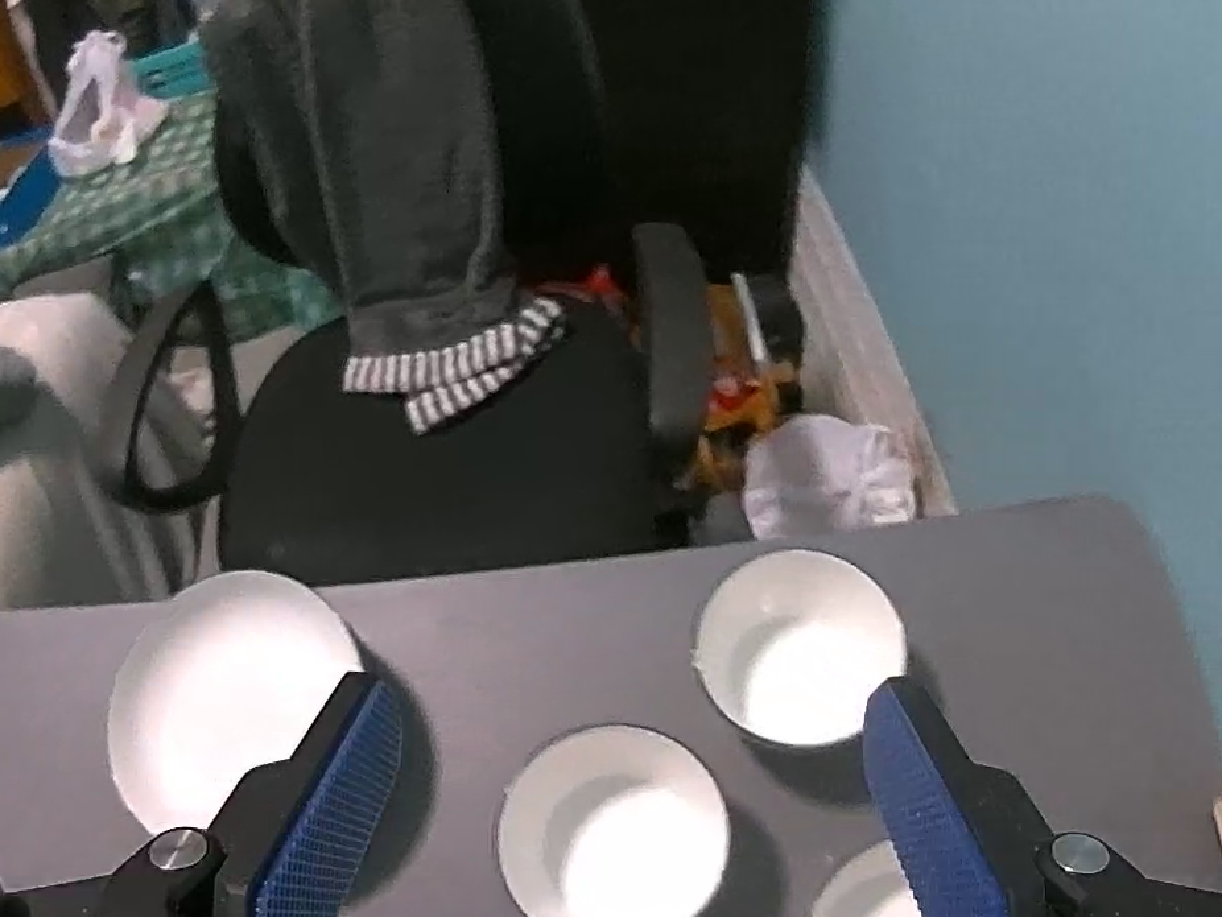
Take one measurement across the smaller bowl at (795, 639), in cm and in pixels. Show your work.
Physical span ≈ 10.3 cm
Edges: (740, 727), (855, 568)
Span in the image = √((855 - 740)² + (727 - 568)²) = 196 px
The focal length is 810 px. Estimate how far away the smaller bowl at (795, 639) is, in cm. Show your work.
Distance = focal length × physical span / span in the image = 810 × 10.3 / 196 = 42.6 cm
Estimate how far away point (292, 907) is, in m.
0.075
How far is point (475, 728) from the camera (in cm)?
42.0
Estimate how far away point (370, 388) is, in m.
0.822
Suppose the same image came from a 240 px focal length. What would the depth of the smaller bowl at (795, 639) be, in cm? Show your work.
Distance = focal length × physical span / span in the image = 240 × 10.3 / 196 = 12.6 cm
